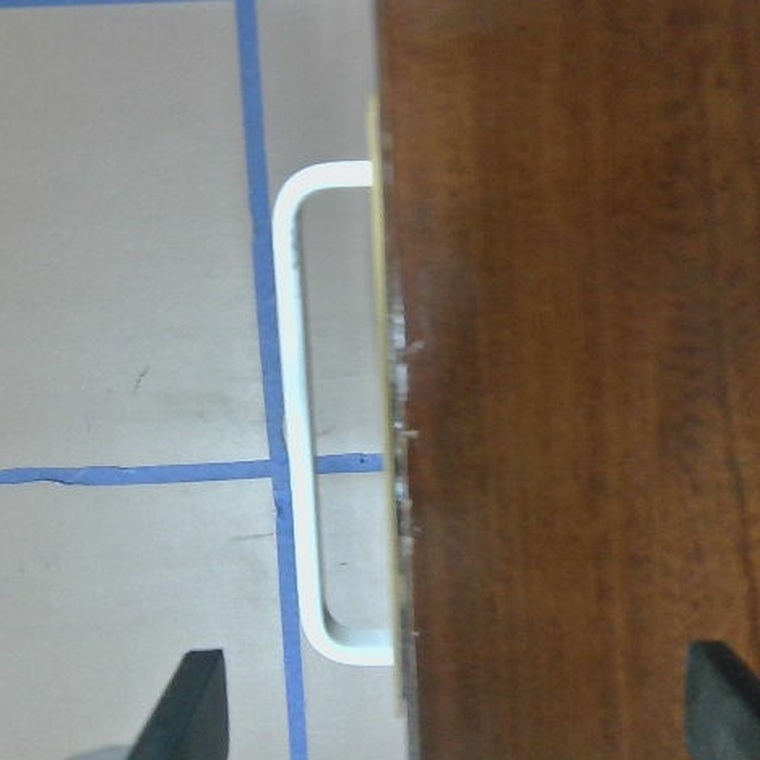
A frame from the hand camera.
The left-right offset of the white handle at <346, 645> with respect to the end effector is three centimetres to the left.
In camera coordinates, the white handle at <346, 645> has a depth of twenty-six centimetres.
